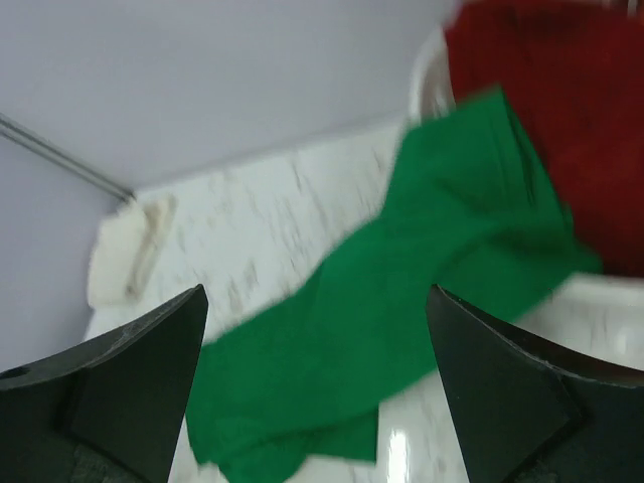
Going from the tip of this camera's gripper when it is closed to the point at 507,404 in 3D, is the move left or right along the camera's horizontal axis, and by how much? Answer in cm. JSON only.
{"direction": "right", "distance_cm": 4.3}

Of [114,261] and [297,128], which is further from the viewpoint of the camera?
[114,261]

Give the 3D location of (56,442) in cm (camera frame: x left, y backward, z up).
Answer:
(4.4, -6.6, -3.4)

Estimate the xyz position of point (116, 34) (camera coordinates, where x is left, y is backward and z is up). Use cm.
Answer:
(28.6, -54.5, 29.1)

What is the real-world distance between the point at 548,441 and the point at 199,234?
2.673 ft

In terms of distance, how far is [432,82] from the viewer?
0.432 metres

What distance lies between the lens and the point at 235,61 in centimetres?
55.5

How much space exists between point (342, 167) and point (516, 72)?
0.335 m

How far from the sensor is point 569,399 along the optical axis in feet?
0.213

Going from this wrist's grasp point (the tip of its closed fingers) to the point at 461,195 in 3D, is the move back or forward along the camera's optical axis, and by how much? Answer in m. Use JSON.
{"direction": "forward", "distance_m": 0.241}

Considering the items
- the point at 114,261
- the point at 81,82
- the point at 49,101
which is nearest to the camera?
the point at 81,82

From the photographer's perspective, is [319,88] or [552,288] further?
[319,88]

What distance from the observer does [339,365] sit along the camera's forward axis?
515mm

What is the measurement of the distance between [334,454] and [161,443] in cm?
42.7

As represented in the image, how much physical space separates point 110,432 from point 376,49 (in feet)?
1.708

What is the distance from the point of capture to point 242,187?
0.829 meters

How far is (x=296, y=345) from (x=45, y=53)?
0.585 m

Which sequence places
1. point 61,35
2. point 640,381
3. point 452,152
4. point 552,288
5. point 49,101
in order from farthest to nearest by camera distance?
point 49,101, point 61,35, point 452,152, point 552,288, point 640,381

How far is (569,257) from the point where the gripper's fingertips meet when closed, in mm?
279

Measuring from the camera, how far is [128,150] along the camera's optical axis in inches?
31.37

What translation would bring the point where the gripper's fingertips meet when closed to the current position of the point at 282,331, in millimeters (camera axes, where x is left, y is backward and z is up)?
(56, -449, -115)

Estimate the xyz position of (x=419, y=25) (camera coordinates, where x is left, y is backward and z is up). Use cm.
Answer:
(-11.7, -46.3, 25.7)

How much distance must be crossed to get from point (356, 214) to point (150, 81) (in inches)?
15.28

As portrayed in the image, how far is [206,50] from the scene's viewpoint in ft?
1.788

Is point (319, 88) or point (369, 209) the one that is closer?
point (319, 88)

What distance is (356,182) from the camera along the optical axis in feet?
2.202

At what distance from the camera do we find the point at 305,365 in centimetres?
54.8
